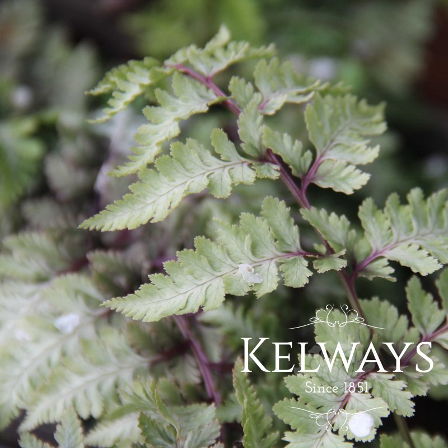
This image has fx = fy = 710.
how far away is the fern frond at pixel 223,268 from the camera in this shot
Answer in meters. Maybe 0.243 m.
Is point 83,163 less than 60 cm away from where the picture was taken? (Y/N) Y
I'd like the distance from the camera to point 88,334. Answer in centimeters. It's roughly 28.2 cm from the lens.
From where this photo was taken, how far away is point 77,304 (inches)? It's 11.2 in away.
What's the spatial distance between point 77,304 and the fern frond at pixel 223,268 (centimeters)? ~7.4 cm
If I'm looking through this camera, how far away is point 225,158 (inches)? Maybe 10.1 in.
